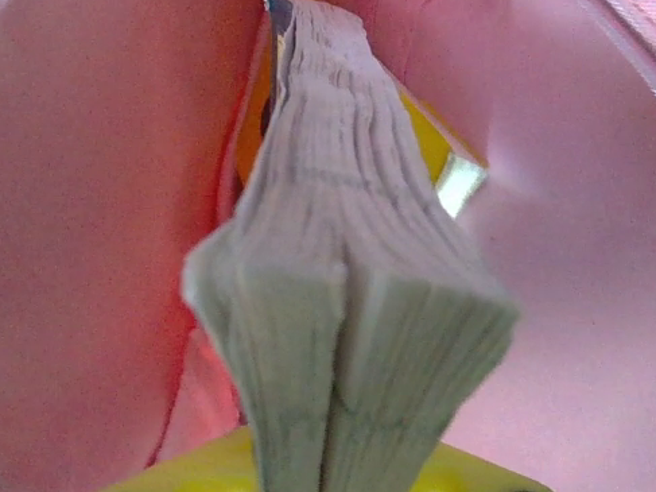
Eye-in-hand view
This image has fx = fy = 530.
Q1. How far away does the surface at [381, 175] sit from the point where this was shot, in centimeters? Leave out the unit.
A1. 6.9

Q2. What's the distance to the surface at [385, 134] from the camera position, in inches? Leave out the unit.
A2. 3.0

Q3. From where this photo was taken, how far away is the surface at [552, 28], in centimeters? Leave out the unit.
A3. 16.3

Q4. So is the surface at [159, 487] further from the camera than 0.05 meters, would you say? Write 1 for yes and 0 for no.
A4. 1

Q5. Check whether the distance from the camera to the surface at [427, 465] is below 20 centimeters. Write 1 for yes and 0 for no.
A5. 1

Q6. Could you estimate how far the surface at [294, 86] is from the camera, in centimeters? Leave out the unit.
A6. 8.0

